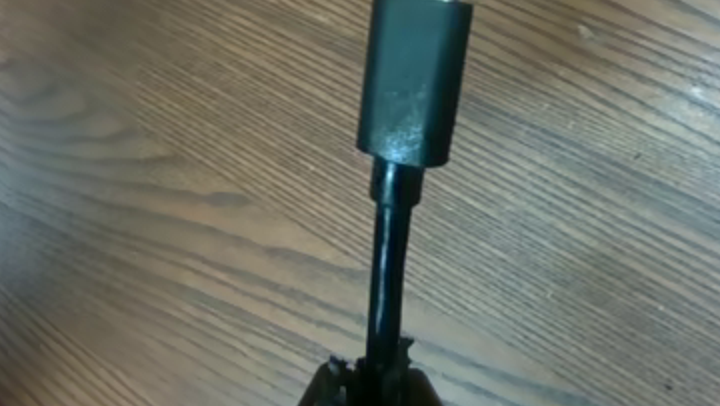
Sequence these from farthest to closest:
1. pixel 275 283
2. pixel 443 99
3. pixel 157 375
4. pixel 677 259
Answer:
pixel 157 375 → pixel 275 283 → pixel 677 259 → pixel 443 99

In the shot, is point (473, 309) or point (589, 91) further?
point (473, 309)

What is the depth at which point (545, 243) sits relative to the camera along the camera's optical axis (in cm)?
26.8

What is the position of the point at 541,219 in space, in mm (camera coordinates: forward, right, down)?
(269, 76, 6)

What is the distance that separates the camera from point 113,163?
35.8 cm

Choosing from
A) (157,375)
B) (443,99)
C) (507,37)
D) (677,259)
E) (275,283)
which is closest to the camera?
(443,99)

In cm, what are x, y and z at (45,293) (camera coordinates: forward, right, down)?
(37.9, -17.8, 5.0)

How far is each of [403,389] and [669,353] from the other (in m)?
0.205

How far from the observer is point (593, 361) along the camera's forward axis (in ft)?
0.860

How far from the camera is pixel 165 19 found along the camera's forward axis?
34.2 centimetres

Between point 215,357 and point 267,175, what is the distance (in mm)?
95

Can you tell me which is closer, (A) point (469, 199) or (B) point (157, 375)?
(A) point (469, 199)

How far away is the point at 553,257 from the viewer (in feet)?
0.875

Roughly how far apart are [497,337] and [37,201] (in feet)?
0.888

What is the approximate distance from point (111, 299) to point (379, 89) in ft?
1.038

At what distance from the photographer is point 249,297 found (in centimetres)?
32.4

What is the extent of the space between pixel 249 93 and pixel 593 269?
18.1cm

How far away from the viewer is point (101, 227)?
36.1cm

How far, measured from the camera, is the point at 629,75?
253mm

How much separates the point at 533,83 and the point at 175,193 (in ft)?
0.621

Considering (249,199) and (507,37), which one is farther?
(249,199)

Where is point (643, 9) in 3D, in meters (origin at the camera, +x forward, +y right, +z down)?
(0.250, 0.113, -0.078)

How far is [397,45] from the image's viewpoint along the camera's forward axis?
0.079 m
